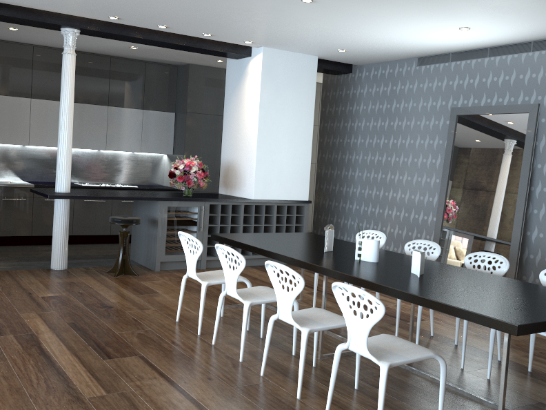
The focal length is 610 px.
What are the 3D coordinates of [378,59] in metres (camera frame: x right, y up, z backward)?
(1.50, 2.06, -8.66)

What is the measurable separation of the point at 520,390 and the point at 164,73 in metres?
7.72

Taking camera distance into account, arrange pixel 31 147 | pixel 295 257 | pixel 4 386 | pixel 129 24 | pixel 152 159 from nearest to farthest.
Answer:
pixel 4 386 < pixel 295 257 < pixel 129 24 < pixel 31 147 < pixel 152 159

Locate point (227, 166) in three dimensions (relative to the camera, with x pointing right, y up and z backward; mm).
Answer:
(-661, 570, -8902)

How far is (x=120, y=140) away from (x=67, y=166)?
272 centimetres

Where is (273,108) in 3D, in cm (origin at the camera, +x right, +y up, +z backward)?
(0, 132, -834)

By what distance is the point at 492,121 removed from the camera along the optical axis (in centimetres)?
726

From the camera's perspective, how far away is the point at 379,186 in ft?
29.1

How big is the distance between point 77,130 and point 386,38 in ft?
16.6

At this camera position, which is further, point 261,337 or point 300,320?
point 261,337

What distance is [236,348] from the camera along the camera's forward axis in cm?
484

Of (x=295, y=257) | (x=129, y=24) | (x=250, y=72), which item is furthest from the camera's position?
(x=250, y=72)

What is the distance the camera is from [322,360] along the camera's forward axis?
4692 millimetres

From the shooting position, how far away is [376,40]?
7.33m

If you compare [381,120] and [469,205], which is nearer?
[469,205]

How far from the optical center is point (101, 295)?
6247 mm

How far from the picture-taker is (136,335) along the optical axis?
4.99 m

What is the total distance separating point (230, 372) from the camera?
4.29 metres

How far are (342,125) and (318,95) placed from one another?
213cm

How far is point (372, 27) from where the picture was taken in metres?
6.64

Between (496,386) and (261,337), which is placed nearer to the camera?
(496,386)

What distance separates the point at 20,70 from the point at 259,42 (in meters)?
3.77

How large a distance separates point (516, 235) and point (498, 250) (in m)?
0.30
